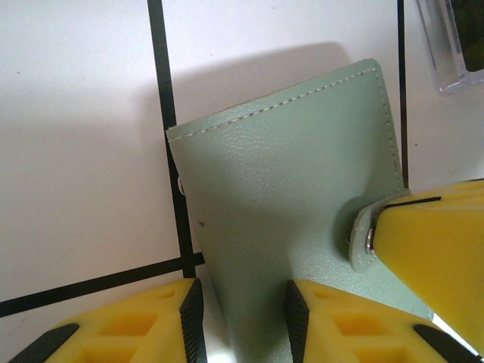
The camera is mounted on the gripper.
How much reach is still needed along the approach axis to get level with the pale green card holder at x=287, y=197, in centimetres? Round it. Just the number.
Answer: 1
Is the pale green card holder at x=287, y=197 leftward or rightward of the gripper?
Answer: right
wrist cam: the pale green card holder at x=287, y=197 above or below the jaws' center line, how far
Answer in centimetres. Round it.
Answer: up by 3
